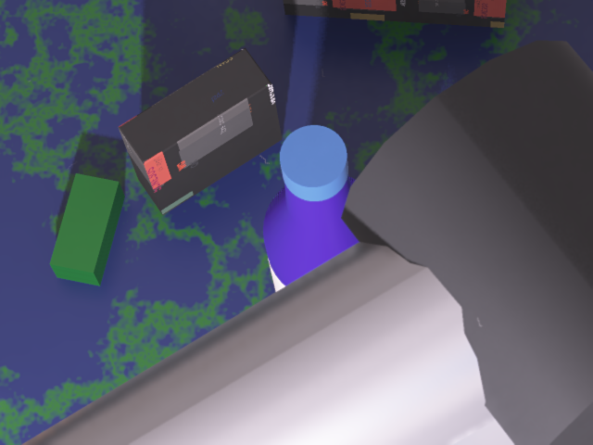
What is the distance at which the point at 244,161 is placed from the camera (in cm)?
108.6

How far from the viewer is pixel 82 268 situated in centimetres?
104.8

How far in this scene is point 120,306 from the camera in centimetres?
106.3

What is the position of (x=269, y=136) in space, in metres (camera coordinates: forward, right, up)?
(1.077, -0.016, 0.049)

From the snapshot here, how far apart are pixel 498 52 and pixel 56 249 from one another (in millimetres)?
281

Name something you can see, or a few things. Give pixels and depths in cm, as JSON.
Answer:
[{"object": "box", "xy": [203, 131], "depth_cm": 101.8}]

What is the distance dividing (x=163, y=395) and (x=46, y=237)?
0.484 metres

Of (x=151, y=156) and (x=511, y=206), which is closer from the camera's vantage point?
(x=511, y=206)

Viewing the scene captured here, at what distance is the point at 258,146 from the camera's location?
1.080m

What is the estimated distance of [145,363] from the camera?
1.050m

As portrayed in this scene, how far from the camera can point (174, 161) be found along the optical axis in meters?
1.028

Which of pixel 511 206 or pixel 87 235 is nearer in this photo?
pixel 511 206

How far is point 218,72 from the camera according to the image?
1024 mm

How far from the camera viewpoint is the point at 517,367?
56.8 cm

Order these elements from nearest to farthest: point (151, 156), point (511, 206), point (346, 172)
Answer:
point (511, 206) → point (346, 172) → point (151, 156)

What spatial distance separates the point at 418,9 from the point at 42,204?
9.68 inches

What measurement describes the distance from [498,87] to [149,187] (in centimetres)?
49.7

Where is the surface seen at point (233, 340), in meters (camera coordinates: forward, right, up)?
(0.607, -0.020, -0.038)
